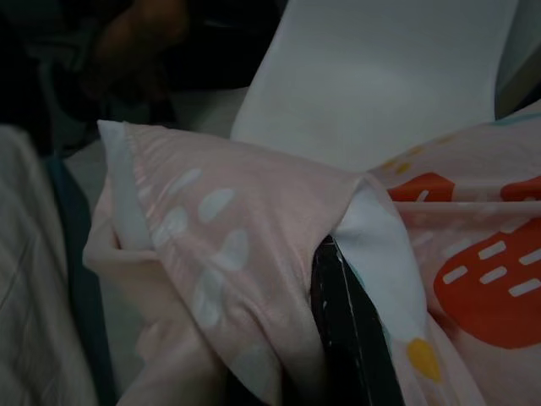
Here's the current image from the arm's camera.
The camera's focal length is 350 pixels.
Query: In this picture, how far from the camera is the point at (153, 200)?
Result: roughly 0.125 m
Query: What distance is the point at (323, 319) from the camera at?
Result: roughly 0.070 m
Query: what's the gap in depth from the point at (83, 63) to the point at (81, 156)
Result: roughly 0.143 m
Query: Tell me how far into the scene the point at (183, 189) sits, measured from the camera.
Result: roughly 0.118 m
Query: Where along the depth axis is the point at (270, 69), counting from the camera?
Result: roughly 0.738 m
